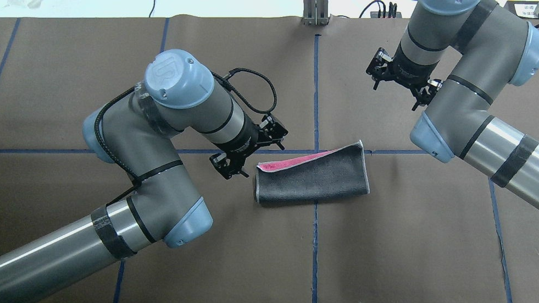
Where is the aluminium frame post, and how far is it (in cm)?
(315, 12), 99.2 cm
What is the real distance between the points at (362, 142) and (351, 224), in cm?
19.8
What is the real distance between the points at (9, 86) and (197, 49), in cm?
46.4
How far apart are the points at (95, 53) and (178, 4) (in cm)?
33.3
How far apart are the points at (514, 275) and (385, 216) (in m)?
0.288
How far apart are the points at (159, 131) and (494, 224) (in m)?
0.688
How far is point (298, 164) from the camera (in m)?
0.866
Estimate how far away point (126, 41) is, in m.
1.011
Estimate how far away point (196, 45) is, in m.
1.001
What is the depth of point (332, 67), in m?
0.984
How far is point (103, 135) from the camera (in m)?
0.521
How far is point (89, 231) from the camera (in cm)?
50.5
